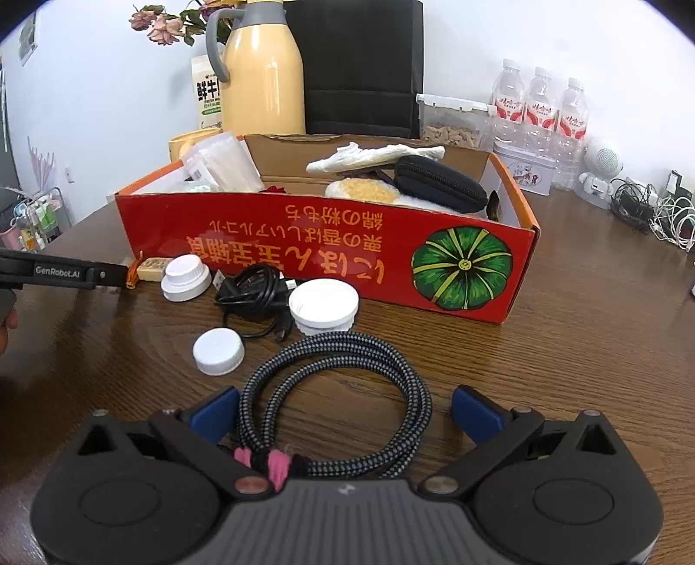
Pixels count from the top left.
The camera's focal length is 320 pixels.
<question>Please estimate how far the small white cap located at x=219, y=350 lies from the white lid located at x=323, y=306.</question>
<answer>Approximately 6.6 cm.</answer>
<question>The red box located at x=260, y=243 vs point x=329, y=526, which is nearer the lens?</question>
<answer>Point x=329, y=526.</answer>
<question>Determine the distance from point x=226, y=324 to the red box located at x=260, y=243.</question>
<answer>Approximately 5.9 cm.</answer>
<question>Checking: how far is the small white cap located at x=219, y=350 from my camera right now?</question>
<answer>Approximately 17.0 cm.</answer>
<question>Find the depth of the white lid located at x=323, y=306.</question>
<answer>Approximately 18.9 cm.</answer>
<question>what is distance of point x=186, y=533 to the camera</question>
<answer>Approximately 3.9 cm.</answer>
